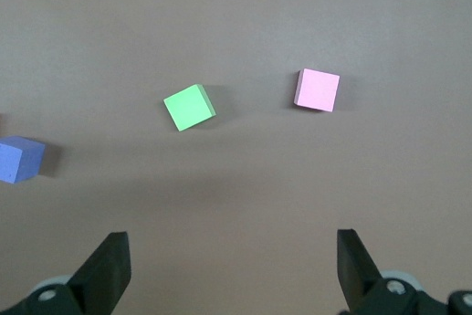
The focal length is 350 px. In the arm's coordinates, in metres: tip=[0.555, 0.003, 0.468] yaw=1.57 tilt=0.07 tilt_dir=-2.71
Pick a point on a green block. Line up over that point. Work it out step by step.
Green block: at (189, 108)
Where the gripper would land: (257, 126)
Gap right in the image ≈ -0.110 m
Gap up in the image ≈ 0.038 m
Image right, in the arm's axes = (cos(yaw), sin(yaw)) = (cos(1.57), sin(1.57)) = (0.001, 1.000)
Image up, in the arm's axes = (-sin(yaw), cos(yaw)) = (-1.000, 0.001)
Move = gap right · image right + gap up · image up = -0.110 · (0.001, 1.000) + 0.038 · (-1.000, 0.001) = (-0.038, -0.110) m
Target = tip + move = (0.555, 0.003) + (-0.038, -0.110) = (0.517, -0.107) m
Length of the move = √((-0.038)² + (-0.110)²) = 0.116 m
Lined up before moving (within 0.02 m)? 0.116 ≥ 0.02, so no
